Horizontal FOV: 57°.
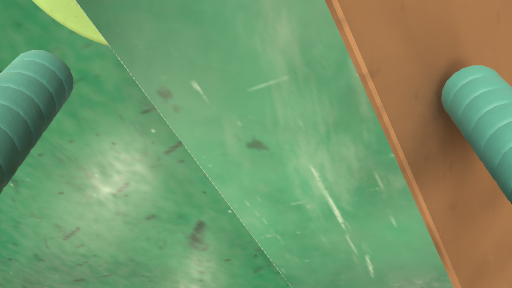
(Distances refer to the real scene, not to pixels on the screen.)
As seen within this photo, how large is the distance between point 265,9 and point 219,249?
1.628 meters

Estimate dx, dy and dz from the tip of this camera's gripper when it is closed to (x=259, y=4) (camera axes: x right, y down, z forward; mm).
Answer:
(3, -99, 177)

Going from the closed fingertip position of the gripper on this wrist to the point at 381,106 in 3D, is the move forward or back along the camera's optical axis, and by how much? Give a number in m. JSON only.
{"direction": "back", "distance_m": 0.027}

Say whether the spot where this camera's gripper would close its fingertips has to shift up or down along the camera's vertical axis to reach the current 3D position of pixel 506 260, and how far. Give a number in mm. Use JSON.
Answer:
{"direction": "down", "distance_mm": 29}

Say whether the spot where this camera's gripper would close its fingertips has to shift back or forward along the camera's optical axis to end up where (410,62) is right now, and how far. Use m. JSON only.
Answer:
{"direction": "back", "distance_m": 0.024}

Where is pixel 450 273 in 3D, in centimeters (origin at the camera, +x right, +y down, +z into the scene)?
(5.5, 3.7, 13.5)

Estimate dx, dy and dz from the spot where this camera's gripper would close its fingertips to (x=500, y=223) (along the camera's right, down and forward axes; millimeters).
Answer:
(76, 16, 17)

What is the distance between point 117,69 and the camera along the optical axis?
1.370 metres

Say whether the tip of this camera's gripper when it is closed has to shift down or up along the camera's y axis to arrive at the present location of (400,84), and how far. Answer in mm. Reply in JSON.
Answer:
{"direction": "up", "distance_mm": 22}

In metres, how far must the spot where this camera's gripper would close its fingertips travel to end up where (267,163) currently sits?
0.269

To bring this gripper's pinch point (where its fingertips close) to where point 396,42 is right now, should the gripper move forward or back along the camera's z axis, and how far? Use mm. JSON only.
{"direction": "back", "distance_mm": 28}

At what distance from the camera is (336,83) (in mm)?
333

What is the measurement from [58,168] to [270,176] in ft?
4.960

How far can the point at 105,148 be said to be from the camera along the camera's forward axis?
63.15 inches

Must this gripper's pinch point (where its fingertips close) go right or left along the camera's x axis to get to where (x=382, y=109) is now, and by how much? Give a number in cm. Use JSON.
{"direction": "right", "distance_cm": 2.8}

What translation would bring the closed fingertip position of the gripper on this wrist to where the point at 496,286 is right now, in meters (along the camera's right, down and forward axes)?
(0.077, 0.037, 0.022)

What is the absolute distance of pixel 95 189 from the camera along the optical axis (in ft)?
5.789

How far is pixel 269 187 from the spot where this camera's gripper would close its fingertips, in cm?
28.9

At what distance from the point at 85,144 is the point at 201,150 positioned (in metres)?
1.320

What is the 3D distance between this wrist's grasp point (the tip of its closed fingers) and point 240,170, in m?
0.281
